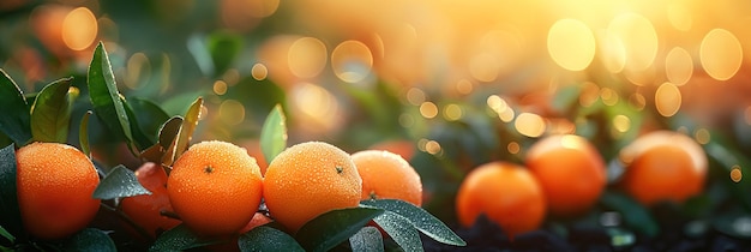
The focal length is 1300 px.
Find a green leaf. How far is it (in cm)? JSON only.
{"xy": [107, 95], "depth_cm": 86.9}
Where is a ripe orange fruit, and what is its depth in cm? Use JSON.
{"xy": [310, 183], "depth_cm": 83.5}
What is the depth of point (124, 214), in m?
0.87
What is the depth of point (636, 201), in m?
1.18
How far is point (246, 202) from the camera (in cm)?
83.5
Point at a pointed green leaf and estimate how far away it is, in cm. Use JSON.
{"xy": [419, 220], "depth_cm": 85.8}
